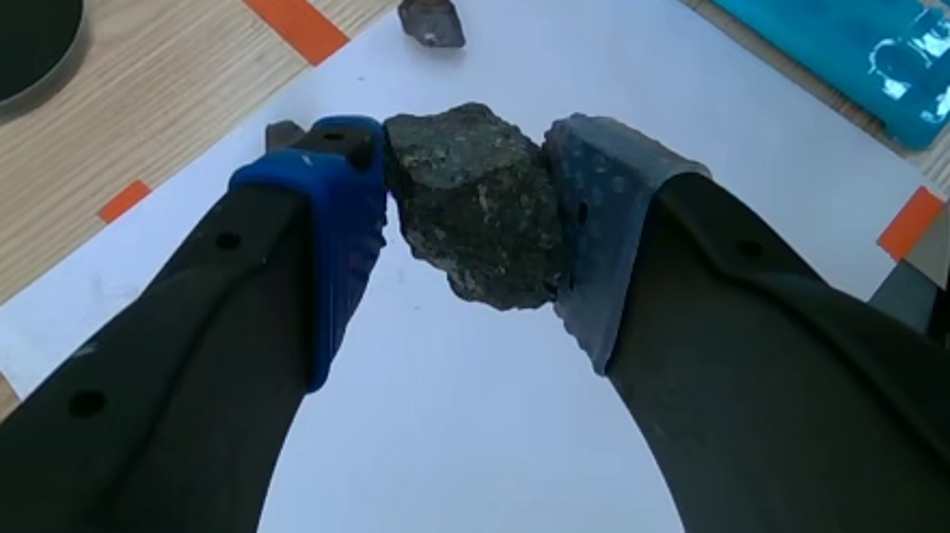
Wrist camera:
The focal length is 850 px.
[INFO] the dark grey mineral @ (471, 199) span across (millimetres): 27
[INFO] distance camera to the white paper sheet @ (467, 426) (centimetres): 27.9
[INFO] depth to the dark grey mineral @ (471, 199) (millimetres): 143
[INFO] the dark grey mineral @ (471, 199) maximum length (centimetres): 3.9
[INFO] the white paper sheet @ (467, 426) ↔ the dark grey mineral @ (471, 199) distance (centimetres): 15.9
